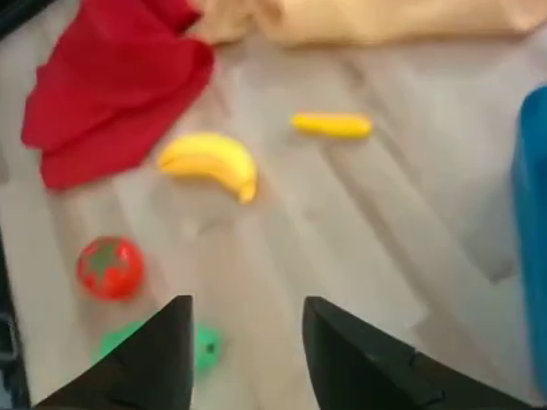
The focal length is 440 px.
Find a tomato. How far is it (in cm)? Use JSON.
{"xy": [109, 266], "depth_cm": 34.6}
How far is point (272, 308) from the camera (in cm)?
33.2
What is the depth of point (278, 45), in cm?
41.6
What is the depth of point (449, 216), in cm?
30.7
